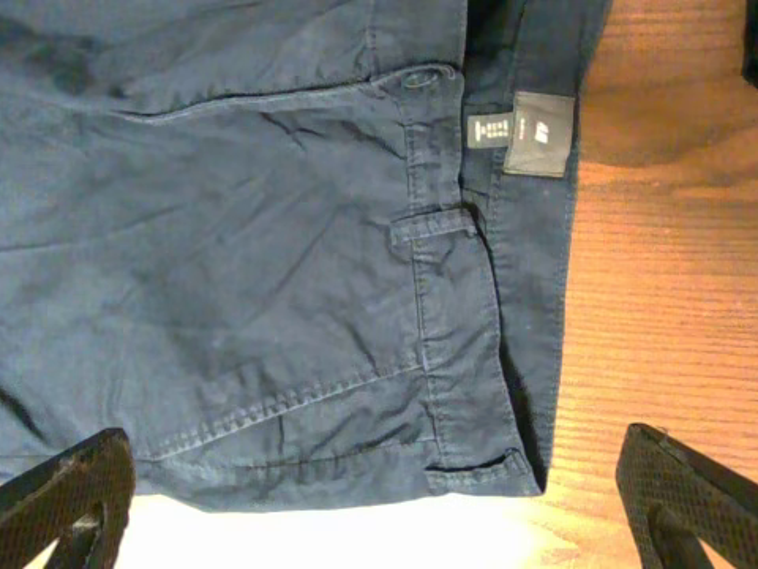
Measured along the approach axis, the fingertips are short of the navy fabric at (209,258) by 20.2 cm.
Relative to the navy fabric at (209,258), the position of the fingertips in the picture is lower.
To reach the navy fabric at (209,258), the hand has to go left.
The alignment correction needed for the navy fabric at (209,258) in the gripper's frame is 9.5 cm to the left and 3.9 cm down.
